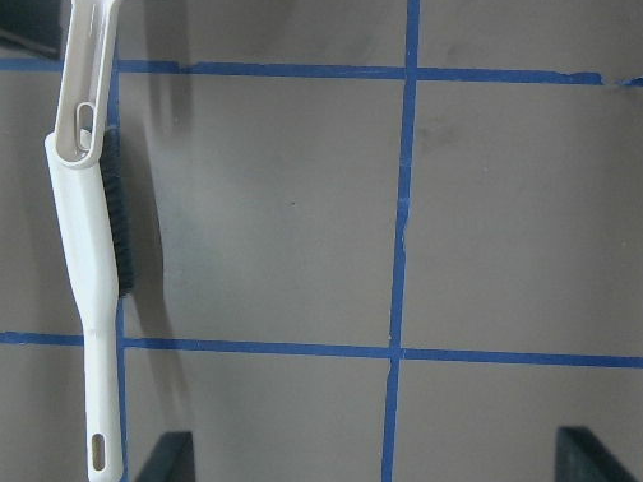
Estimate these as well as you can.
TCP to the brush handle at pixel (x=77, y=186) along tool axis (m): 0.295
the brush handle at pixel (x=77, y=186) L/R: left
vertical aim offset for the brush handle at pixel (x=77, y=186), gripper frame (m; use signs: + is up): +0.063
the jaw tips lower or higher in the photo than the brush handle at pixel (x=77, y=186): lower
